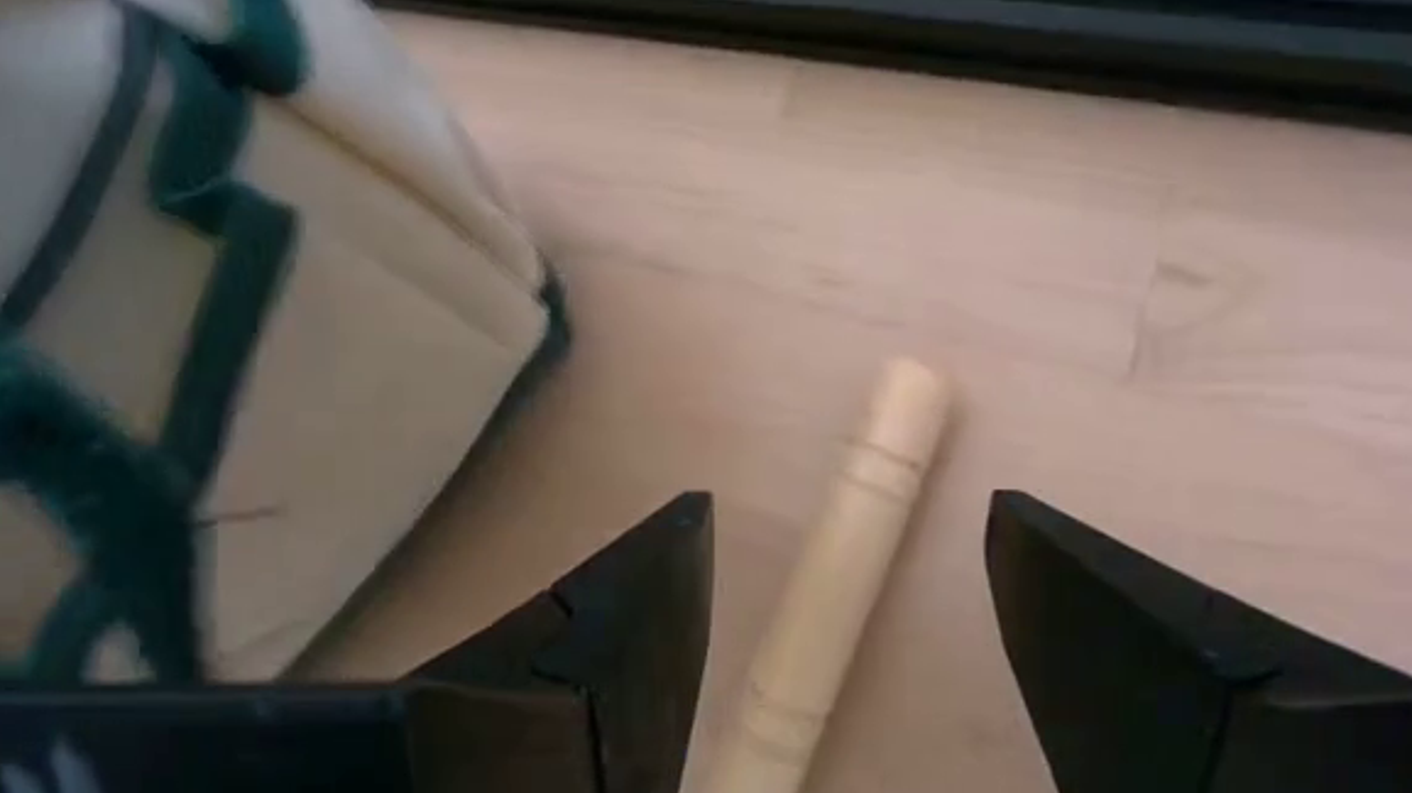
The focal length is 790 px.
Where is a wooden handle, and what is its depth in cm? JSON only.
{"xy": [840, 576], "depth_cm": 15.4}
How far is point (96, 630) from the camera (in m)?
0.10
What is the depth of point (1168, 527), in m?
0.14
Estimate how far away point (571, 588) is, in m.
0.07
